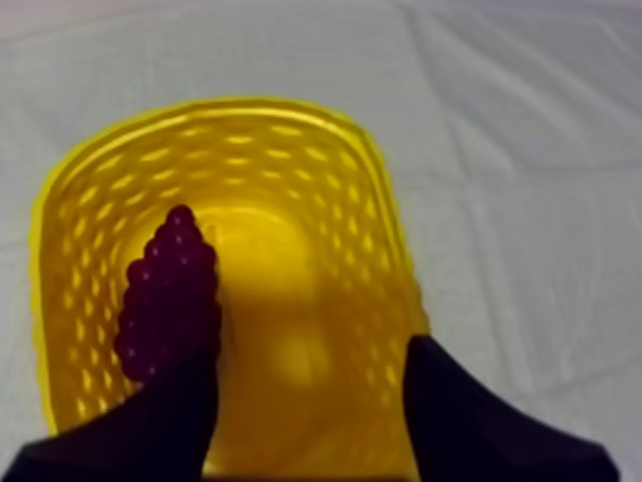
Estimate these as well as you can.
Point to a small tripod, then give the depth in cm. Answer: Not visible
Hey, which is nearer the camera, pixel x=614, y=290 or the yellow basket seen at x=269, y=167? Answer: The yellow basket seen at x=269, y=167
